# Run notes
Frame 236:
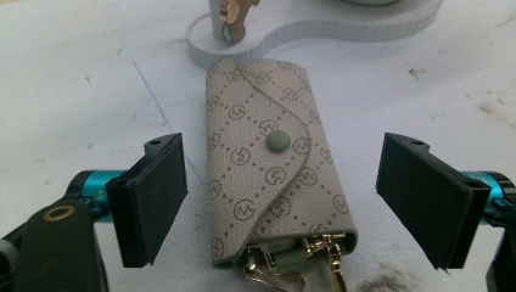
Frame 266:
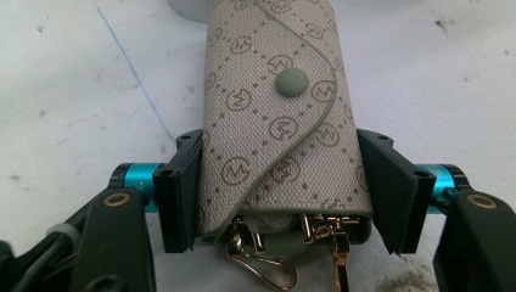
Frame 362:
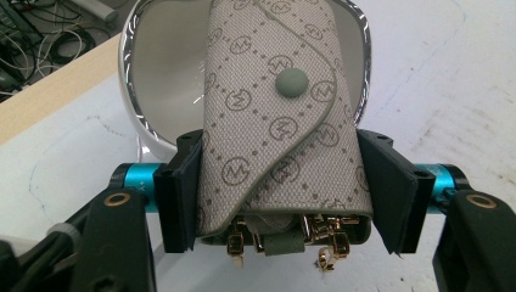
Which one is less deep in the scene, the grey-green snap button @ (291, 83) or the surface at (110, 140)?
grey-green snap button @ (291, 83)
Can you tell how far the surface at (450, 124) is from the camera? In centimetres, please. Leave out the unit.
20.9
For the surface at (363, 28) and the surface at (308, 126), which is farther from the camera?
surface at (363, 28)
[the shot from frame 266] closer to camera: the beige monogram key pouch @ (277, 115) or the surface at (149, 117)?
beige monogram key pouch @ (277, 115)
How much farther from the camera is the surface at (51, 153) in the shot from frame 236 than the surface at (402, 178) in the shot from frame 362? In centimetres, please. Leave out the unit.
7.3
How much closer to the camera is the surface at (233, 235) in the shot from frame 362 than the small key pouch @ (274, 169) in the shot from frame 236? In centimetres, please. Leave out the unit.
2.6
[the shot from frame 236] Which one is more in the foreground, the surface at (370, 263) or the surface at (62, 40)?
surface at (370, 263)
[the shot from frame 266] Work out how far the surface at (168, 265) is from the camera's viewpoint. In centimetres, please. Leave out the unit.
10.1
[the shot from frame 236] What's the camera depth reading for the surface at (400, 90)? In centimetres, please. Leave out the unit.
18.1
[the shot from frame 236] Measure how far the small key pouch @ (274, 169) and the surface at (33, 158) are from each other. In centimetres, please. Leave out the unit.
13.6
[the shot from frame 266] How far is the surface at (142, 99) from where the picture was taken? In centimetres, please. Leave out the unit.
14.0
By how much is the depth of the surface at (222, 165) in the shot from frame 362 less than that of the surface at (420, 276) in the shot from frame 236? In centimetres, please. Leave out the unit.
3.3
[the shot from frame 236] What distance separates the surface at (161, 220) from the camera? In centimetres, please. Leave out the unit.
7.9
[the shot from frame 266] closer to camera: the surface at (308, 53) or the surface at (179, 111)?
surface at (308, 53)
